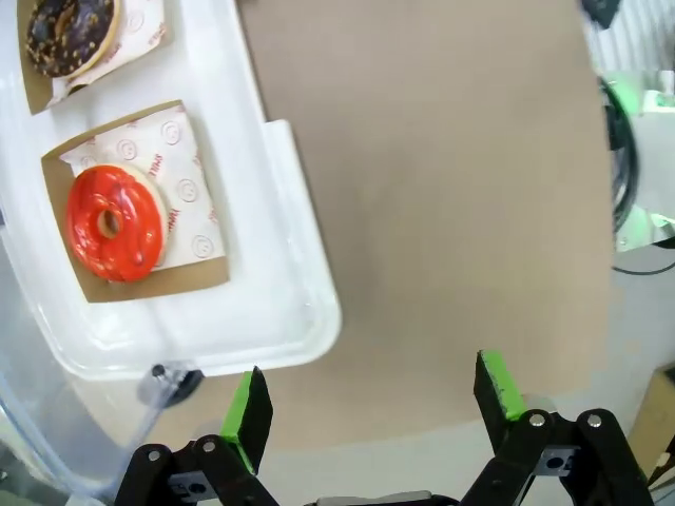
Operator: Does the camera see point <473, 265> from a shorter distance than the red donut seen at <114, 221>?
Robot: no
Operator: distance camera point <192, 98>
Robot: 9.7 inches
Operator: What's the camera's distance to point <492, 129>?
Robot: 10.1 inches
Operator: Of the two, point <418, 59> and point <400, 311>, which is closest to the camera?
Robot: point <418, 59>
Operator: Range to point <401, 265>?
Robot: 11.6 inches
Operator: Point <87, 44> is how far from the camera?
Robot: 8.1 inches
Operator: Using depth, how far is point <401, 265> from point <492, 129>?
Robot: 4.9 inches
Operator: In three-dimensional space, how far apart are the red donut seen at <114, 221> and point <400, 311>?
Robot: 9.3 inches
